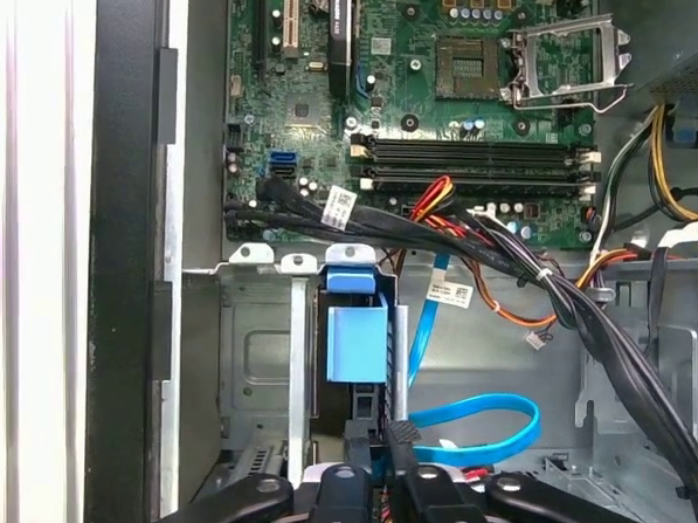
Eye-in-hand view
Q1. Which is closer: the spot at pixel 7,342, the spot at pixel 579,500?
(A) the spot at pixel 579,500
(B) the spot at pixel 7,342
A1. A

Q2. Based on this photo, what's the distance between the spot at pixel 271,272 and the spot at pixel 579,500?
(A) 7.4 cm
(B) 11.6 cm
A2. B

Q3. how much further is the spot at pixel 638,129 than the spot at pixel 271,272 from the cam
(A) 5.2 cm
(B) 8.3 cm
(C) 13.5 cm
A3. C

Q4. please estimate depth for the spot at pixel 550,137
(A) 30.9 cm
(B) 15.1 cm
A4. A

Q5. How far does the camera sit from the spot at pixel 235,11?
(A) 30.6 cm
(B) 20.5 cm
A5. A

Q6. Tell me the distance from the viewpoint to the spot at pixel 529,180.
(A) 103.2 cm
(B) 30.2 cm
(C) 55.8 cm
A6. B

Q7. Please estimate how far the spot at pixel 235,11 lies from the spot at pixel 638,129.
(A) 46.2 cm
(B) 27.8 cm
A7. B

